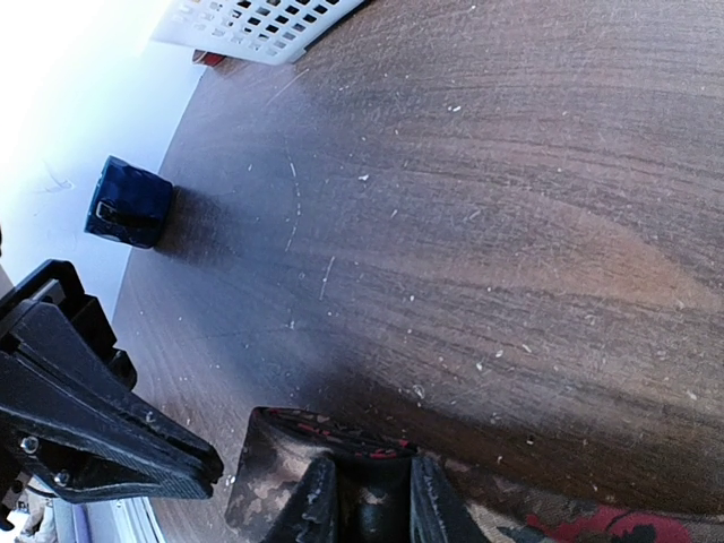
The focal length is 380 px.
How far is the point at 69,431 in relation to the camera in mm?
74

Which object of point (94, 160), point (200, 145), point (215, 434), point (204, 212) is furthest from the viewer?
point (94, 160)

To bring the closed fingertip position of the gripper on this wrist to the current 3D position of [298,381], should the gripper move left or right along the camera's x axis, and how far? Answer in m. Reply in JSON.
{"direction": "left", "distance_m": 0.030}

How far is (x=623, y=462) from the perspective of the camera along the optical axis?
0.218 feet

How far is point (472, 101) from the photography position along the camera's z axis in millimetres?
126

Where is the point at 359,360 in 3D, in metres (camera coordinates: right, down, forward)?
(-0.003, 0.032, 0.132)

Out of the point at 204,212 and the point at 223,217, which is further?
the point at 204,212

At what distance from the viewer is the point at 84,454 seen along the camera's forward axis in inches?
3.92

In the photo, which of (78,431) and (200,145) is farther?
(200,145)

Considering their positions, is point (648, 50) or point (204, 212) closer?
point (648, 50)

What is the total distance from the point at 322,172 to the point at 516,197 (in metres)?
0.102

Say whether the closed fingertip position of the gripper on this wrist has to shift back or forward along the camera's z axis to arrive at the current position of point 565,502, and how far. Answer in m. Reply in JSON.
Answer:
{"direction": "back", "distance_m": 0.020}

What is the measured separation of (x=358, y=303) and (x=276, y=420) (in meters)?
0.051

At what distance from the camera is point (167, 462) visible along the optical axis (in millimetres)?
83

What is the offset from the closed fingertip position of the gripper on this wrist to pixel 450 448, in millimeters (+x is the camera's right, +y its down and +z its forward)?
(22, -4, 6)

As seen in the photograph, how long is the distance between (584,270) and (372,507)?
78mm

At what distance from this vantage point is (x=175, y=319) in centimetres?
27.7

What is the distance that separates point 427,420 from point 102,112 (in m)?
0.618

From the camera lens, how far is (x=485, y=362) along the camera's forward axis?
99 millimetres

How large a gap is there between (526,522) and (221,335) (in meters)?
0.186

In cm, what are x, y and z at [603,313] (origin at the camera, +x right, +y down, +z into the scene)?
(5.7, 1.1, 8.0)

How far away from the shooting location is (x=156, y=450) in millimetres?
84

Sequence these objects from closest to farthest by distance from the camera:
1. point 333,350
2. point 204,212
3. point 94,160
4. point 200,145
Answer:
point 333,350 → point 204,212 → point 200,145 → point 94,160

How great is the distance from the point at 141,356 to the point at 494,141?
37.0cm

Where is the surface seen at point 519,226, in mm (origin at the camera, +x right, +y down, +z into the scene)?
(43, -12, 103)

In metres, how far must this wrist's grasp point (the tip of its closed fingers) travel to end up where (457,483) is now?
0.024

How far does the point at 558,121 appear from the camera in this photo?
101 mm
